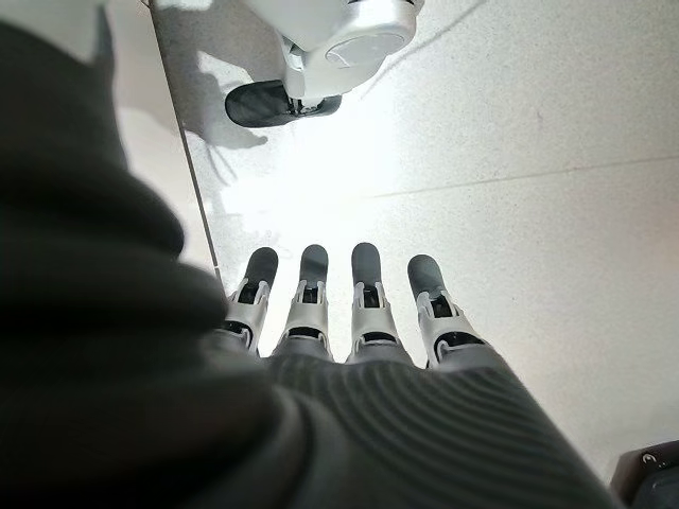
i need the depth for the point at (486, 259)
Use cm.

~59.6cm

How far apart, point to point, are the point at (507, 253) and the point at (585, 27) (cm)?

~37.6cm

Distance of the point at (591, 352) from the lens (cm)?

~68.5cm

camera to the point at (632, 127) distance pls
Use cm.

~53.0cm

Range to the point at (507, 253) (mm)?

~595mm

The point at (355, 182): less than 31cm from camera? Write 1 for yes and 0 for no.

0

